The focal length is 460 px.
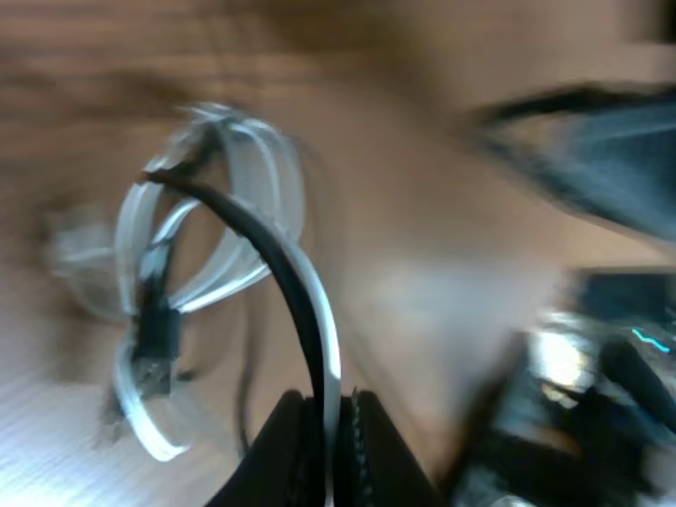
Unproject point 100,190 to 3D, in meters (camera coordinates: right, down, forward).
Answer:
(-0.112, -0.030, 0.213)

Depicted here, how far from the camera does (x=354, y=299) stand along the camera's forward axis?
0.360 m

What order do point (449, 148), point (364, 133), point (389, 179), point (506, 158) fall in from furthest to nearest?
point (449, 148)
point (389, 179)
point (364, 133)
point (506, 158)

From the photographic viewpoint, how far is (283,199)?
304 mm

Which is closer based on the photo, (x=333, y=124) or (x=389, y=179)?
(x=333, y=124)

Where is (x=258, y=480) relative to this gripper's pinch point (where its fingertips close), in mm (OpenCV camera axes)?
(-8, -4, -35)

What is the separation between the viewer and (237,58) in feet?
0.913

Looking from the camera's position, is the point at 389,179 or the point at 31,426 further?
the point at 389,179

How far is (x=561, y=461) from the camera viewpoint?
430 millimetres

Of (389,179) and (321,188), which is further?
(389,179)

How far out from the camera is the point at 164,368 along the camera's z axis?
0.729ft

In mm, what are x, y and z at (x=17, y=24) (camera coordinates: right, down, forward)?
(-135, -97, 189)

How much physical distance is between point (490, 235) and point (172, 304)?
0.446m

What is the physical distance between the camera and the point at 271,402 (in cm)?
29.0

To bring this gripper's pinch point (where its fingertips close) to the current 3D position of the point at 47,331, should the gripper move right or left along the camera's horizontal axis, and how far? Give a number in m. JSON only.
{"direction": "left", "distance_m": 0.123}

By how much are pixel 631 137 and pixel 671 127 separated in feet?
0.044

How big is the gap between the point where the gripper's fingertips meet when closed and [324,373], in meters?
0.012

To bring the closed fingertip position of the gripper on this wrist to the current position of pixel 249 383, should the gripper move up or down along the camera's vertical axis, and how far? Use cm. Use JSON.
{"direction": "down", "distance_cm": 4.5}

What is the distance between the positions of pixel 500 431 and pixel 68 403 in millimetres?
429

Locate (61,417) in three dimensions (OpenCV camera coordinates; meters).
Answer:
(-0.121, 0.072, 0.196)

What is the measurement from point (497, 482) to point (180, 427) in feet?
1.166

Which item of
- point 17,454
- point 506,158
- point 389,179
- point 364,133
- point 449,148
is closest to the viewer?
point 17,454

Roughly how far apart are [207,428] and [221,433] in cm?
1.1

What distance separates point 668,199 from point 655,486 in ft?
1.052

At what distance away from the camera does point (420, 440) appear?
1.410ft

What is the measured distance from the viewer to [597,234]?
2.903 ft

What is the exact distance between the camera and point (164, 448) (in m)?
0.233
